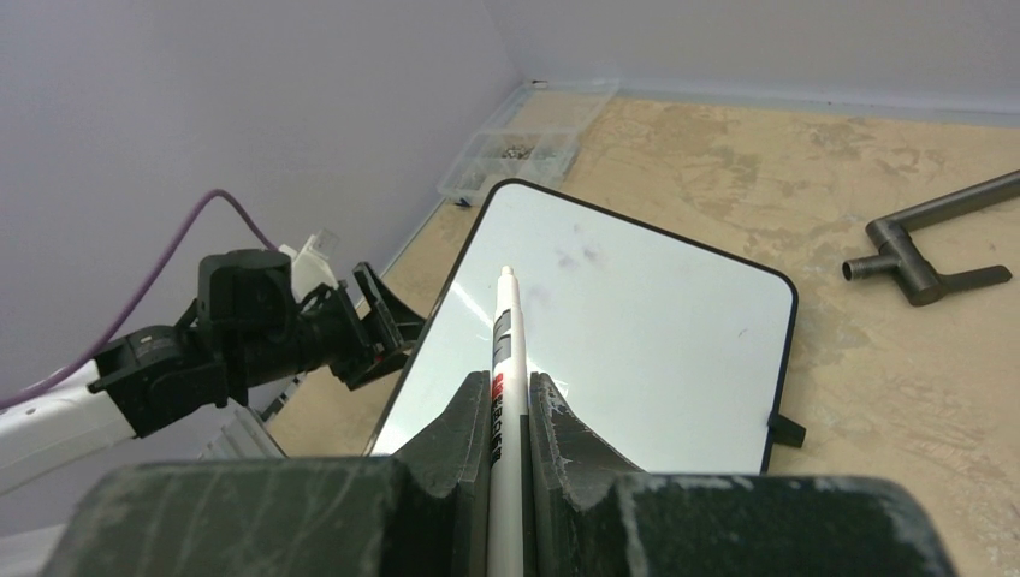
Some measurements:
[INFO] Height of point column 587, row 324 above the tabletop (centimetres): 12
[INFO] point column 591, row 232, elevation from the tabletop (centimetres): 14
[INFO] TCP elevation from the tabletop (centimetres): 36
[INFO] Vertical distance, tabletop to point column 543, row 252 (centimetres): 15
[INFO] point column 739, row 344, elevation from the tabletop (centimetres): 5
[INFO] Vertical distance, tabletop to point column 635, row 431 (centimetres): 9
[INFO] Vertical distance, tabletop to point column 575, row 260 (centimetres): 14
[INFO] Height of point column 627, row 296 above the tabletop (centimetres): 11
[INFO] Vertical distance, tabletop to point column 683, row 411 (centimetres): 7
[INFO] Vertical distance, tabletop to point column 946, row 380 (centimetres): 0
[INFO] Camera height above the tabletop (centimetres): 48
